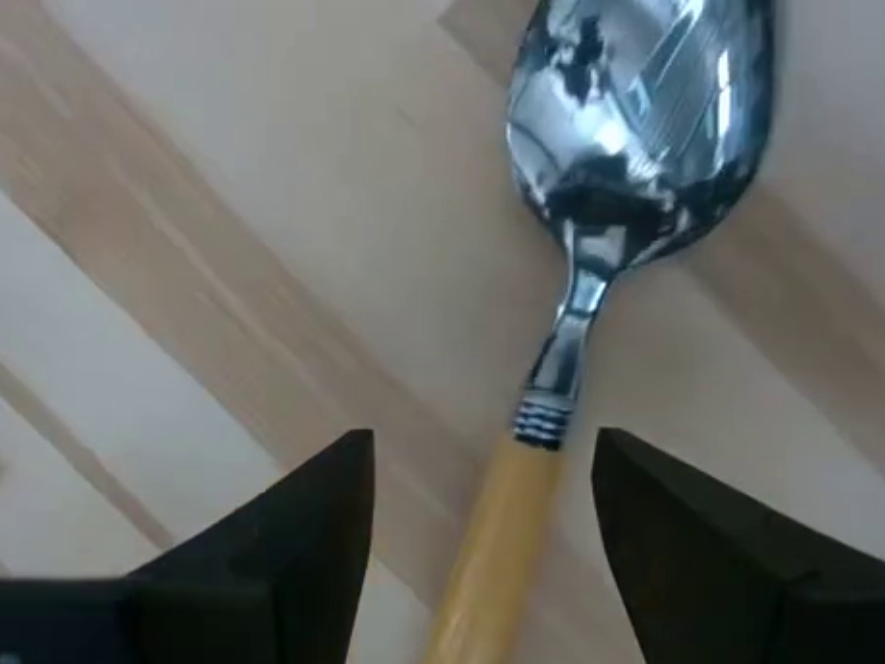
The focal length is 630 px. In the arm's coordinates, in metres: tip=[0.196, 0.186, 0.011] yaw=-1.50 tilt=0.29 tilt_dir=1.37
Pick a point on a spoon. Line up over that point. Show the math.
Spoon: at (612, 174)
Spot straight below the gripper: (503, 417)
Offset right in the picture ≈ 0.017 m
Offset up in the picture ≈ 0.047 m
Picture right, in the arm's axes = (cos(yaw), sin(yaw)) = (cos(-1.50), sin(-1.50)) = (0.071, -0.997)
Picture up, in the arm's axes = (-sin(yaw), cos(yaw)) = (0.997, 0.071)
Move = offset right × picture right + offset up × picture up = 0.017 × (0.071, -0.997) + 0.047 × (0.997, 0.071) = (0.048, -0.014) m
Goal = tip + move = (0.196, 0.186) + (0.048, -0.014) = (0.244, 0.172) m
Distance to move = √(0.048² + (-0.014)²) = 0.050 m
Lined up before the move (within 0.02 m)? 0.050 ≥ 0.02, so no
